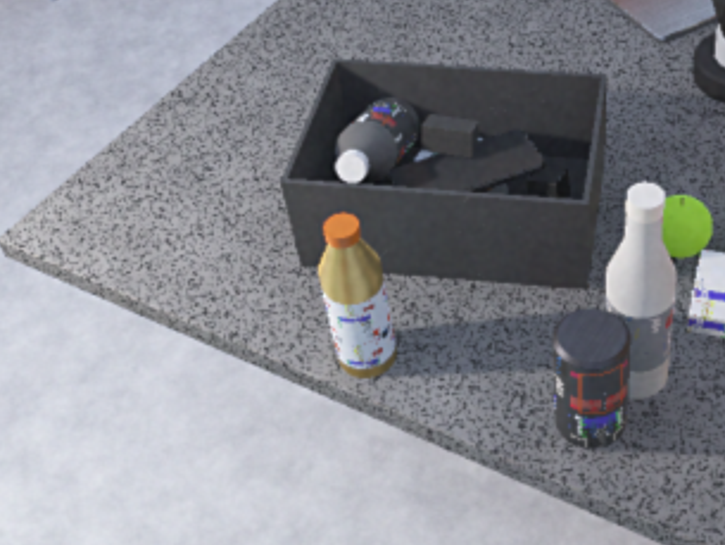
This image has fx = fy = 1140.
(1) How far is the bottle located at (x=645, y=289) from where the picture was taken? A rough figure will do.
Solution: 37 in.
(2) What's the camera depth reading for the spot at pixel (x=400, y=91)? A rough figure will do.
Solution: 49 in.
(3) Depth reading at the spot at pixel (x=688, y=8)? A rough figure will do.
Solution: 56 in.
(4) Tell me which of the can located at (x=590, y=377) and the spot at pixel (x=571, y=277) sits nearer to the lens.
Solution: The can located at (x=590, y=377).
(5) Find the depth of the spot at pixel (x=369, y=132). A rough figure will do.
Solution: 46 in.
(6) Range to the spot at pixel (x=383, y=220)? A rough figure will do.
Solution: 44 in.
